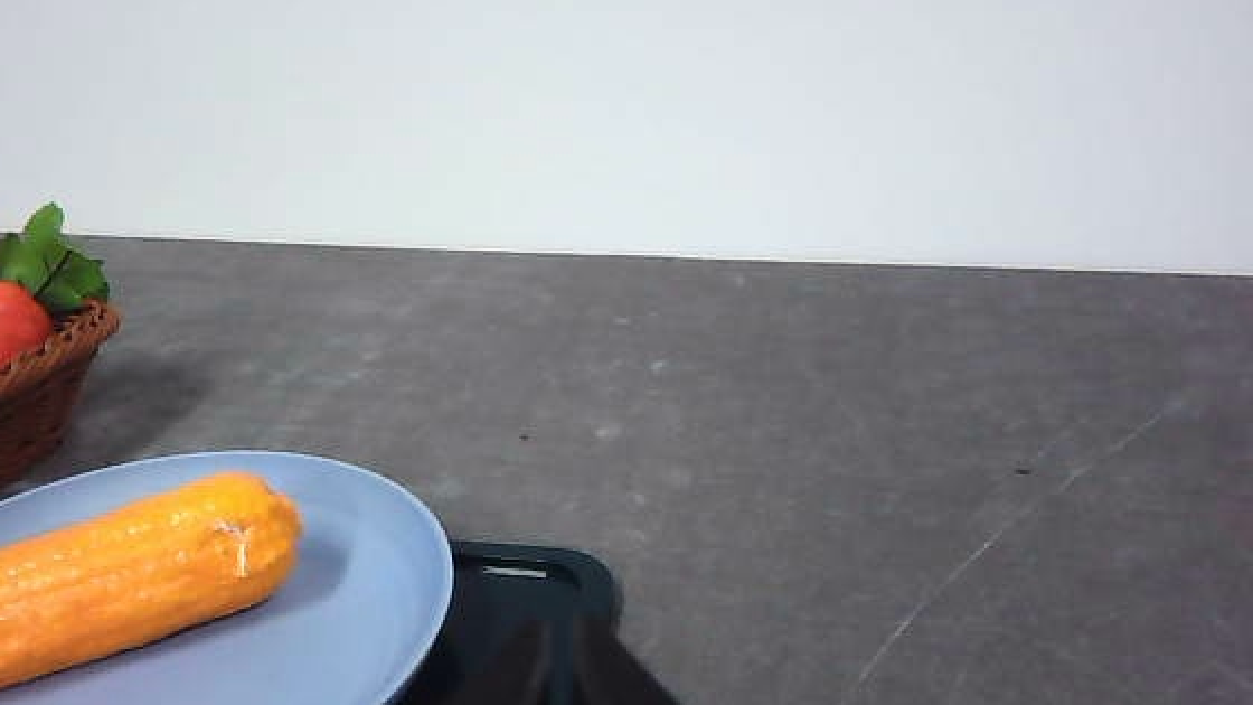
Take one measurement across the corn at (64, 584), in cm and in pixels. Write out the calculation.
Actual size ≈ 4.3 cm
Edge pixels: (47, 533), (90, 658)
Size in pixels = √((90 − 47)² + (658 − 533)²) = 132 px
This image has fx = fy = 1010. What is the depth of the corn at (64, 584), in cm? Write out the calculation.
Distance from the camera = focal length × actual size ÷ size in pixels = 1010 × 4.3 ÷ 132 = 32.9 cm
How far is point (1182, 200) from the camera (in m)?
0.669
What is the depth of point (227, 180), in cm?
76.8
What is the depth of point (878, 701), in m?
0.322
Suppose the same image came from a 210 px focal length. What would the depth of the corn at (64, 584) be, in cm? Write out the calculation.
Distance from the camera = focal length × actual size ÷ size in pixels = 210 × 4.3 ÷ 132 = 6.8 cm
